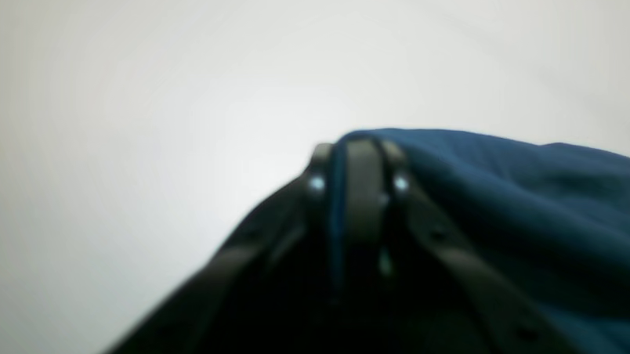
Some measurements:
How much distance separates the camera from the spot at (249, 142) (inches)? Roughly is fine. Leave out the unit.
9

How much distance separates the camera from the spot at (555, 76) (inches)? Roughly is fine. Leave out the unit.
10

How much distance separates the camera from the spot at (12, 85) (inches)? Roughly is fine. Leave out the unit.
9

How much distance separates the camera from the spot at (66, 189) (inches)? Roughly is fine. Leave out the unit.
8

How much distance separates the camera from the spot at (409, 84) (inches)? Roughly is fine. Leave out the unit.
10

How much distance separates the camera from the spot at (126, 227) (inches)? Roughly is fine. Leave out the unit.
8

